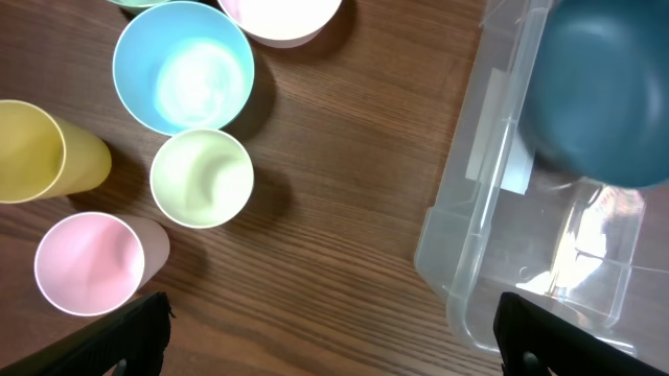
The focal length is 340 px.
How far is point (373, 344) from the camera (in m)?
0.350
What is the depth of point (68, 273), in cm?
26.9
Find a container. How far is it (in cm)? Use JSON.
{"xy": [541, 234], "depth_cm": 36.7}
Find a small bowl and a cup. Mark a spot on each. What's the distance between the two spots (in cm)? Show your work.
Small bowl: at (184, 73), depth ≈ 33.6 cm
Cup: at (54, 157), depth ≈ 32.5 cm
Gap in the image plane ≈ 14.8 cm
Depth gap = 33.6 − 32.5 = 1.1 cm
Straight-line distance = √(gap in the image plane² + depth gap²) = √(14.8² + 1.1²) = 14.8 cm
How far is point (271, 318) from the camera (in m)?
0.342
